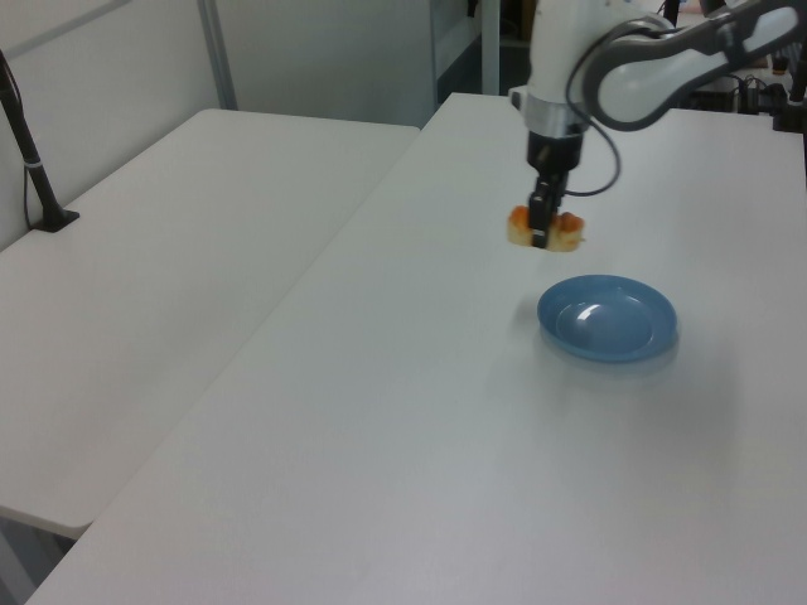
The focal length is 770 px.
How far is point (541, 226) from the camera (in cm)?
106.4
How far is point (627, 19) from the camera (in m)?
0.908
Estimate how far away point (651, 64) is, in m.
0.829
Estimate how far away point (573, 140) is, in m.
1.016
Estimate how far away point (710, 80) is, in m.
0.829
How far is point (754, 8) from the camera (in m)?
0.784
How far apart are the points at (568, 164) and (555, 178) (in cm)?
3.4
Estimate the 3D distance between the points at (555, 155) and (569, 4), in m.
0.195
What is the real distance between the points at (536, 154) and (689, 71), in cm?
24.6
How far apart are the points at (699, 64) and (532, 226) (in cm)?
32.2
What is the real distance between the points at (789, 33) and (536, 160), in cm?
33.9
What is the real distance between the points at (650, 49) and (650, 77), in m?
0.029
